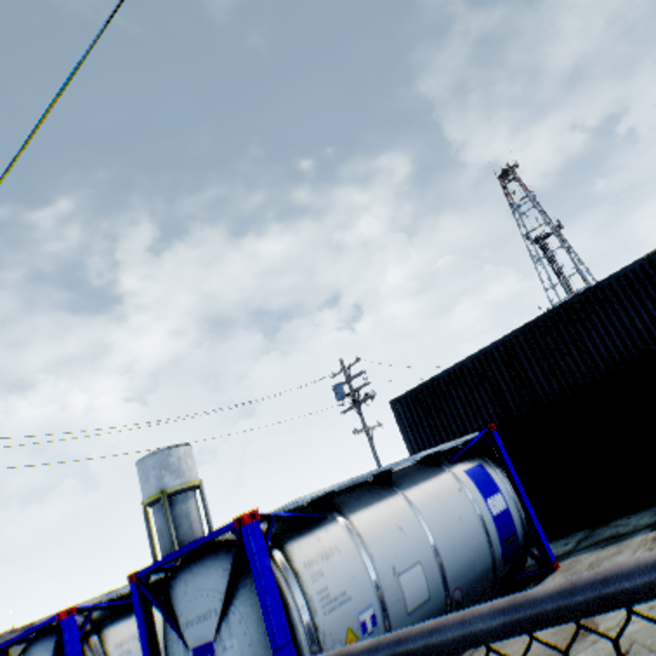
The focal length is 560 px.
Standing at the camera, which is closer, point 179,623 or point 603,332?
point 179,623

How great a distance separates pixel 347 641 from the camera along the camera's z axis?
783cm

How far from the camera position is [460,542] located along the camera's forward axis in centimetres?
1007

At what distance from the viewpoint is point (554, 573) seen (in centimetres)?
1135

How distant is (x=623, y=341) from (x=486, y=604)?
18622 millimetres

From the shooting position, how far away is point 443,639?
4.14ft

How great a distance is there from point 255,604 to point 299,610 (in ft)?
1.80

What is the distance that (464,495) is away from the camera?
10.8m

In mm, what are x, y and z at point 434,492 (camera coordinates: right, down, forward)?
(2014, 2903, 10449)

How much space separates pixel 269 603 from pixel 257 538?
71 cm

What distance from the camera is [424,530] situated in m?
9.64

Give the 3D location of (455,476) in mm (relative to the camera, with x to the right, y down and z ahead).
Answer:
(2562, 2824, 11126)

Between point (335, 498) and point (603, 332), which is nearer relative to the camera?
point (335, 498)

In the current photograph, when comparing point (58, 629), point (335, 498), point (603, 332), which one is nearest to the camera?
point (335, 498)

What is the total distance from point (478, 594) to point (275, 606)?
4.50 m

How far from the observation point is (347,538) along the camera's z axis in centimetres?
867

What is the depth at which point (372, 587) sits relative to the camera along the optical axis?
841cm

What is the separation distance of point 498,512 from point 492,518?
31 cm

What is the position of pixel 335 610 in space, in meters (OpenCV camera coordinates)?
(0.19, 3.56, 7.88)

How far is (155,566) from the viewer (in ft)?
29.3

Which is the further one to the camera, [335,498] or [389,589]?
[335,498]

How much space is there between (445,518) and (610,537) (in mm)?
4565

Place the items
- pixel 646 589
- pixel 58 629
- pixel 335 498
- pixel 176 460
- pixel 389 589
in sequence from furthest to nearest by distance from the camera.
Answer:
pixel 176 460 > pixel 58 629 > pixel 335 498 > pixel 389 589 > pixel 646 589
